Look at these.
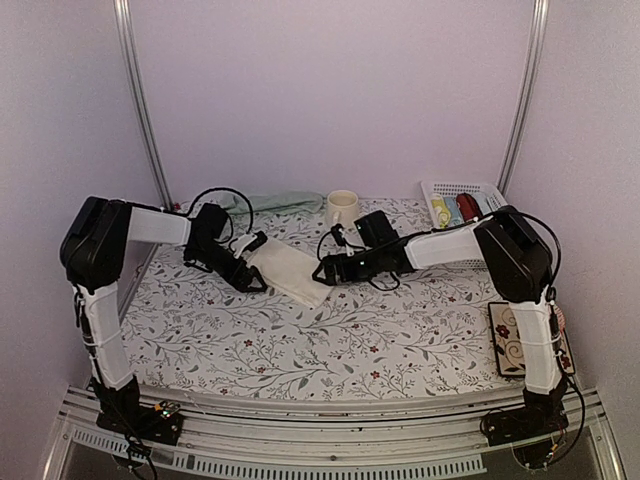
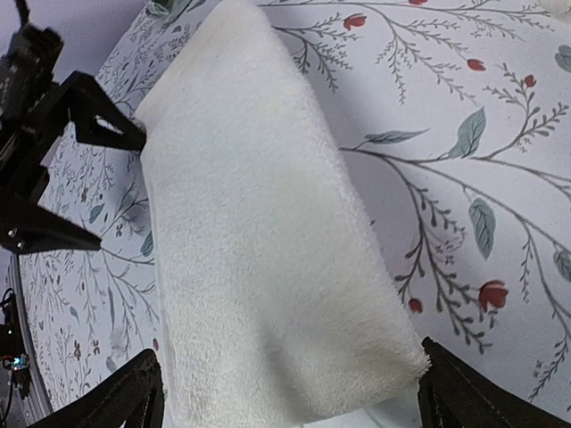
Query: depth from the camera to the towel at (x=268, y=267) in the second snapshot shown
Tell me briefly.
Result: Maybe 0.130 m.
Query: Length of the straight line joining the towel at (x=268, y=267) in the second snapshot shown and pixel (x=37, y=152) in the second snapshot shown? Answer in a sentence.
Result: I get 0.194 m.
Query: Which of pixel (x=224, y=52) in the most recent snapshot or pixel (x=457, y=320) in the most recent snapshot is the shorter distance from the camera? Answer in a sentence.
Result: Pretty sure it's pixel (x=457, y=320) in the most recent snapshot.
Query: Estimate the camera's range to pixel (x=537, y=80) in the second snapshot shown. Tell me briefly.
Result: Roughly 0.097 m.
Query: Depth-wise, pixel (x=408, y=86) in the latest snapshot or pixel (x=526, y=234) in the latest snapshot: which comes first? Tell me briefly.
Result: Pixel (x=526, y=234) in the latest snapshot.
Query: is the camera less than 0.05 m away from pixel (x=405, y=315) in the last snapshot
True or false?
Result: False.
